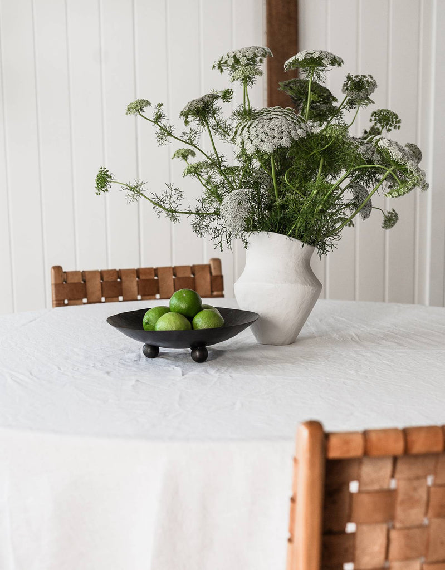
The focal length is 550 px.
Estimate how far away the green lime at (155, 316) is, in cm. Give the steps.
Opposite edges: (164, 305), (144, 330)
Real span ≈ 6.4 cm
Apparent span = √((164 − 144)² + (330 − 305)²) = 32 px
Distance from the camera = focal length × real span ÷ apparent span = 550 × 6.4 ÷ 32 = 110.0 cm
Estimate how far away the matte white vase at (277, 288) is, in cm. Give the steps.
Opposite edges: (276, 233), (276, 345)
Real span ≈ 25.1 cm
Apparent span = 345 − 233 = 112 px
Distance from the camera = focal length × real span ÷ apparent span = 550 × 25.1 ÷ 112 = 123.3 cm
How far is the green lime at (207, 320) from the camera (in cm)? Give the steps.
Opposite edges: (191, 322), (223, 319)
Real span ≈ 6.2 cm
Apparent span = √((223 − 191)² + (322 − 319)²) = 32 px
Distance from the camera = focal length × real span ÷ apparent span = 550 × 6.2 ÷ 32 = 106.6 cm
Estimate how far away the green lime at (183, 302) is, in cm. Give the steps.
Opposite edges: (171, 296), (201, 309)
Real span ≈ 6.6 cm
Apparent span = √((201 − 171)² + (309 − 296)²) = 33 px
Distance from the camera = focal length × real span ÷ apparent span = 550 × 6.6 ÷ 33 = 110.0 cm
